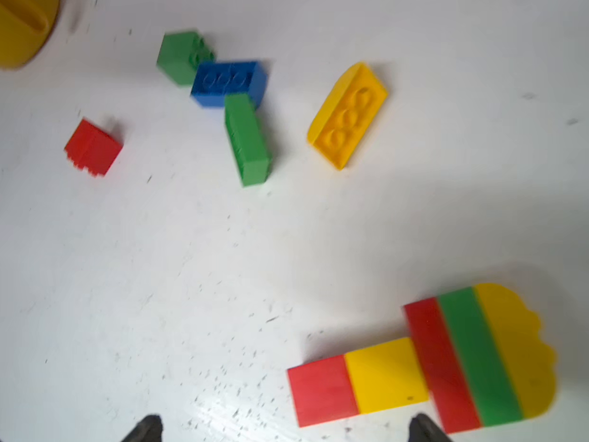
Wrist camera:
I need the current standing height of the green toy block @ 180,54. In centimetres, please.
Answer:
I'd say 3.2cm.
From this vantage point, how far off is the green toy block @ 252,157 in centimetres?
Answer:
It's 24.2cm away.
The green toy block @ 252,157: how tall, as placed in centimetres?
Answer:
It's 3.6cm tall.
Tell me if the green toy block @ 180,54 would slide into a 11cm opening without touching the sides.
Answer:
Yes.
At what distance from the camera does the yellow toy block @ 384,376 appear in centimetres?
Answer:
Approximately 18.1cm.
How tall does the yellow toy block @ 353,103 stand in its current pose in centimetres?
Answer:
It's 3.7cm tall.
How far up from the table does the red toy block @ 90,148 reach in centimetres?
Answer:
It's 3.2cm tall.
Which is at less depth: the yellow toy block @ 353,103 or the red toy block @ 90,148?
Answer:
The closer one is the yellow toy block.
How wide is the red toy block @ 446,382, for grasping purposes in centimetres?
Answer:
My estimate is 1.9cm.
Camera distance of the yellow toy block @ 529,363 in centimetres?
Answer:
Roughly 15.8cm.
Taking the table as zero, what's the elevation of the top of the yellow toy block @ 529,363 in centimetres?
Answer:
Its top is 3.2cm up.
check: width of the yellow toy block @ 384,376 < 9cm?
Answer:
Yes.
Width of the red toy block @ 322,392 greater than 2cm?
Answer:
Yes.
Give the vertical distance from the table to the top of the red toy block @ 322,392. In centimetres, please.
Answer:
Its top is 3.2cm up.
